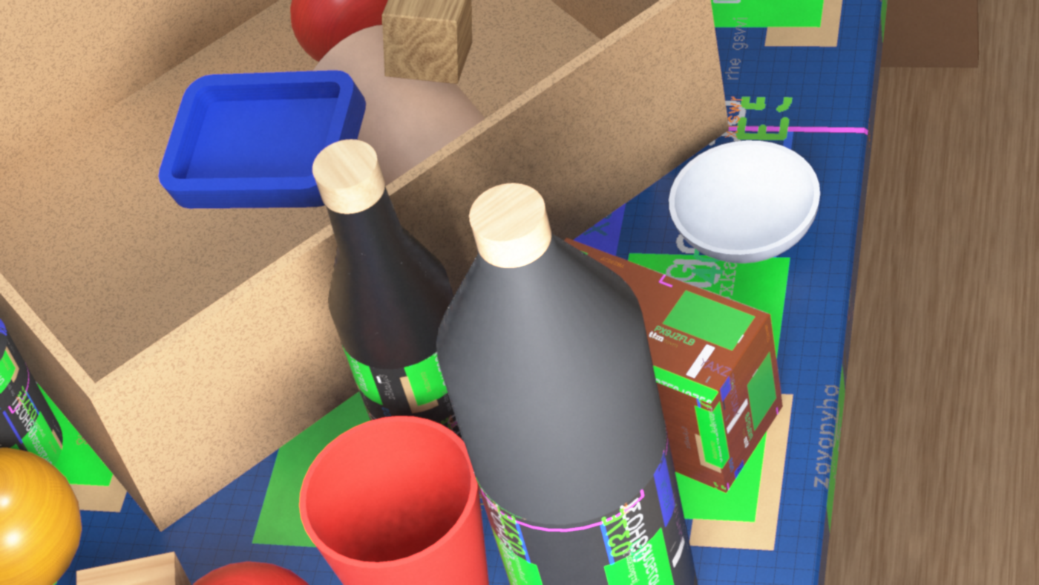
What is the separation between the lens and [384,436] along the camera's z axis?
110.2cm

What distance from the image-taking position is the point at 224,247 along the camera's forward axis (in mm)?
1327

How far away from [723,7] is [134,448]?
0.468 meters

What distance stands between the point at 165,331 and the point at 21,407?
118mm

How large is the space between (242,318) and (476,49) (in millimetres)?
313

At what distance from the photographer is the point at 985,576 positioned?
2.003 m

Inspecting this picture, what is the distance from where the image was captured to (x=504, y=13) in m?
1.411

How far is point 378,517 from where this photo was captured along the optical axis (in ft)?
3.722

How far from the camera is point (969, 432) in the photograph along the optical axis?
210.1 cm

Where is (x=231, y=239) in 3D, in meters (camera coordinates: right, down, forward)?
(-0.169, -0.031, 1.330)

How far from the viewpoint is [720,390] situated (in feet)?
3.639

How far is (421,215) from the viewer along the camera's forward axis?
1.195 meters

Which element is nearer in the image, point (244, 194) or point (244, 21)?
point (244, 194)

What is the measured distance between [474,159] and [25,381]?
0.871 feet

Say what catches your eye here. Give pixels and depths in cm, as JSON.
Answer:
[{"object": "bowl", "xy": [744, 201], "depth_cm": 128.0}]

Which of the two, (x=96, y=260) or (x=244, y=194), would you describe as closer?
(x=244, y=194)

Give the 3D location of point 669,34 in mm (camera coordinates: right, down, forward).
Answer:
(82, -140, 1237)

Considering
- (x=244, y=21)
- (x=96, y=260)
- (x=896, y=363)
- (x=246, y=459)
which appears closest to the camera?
(x=246, y=459)
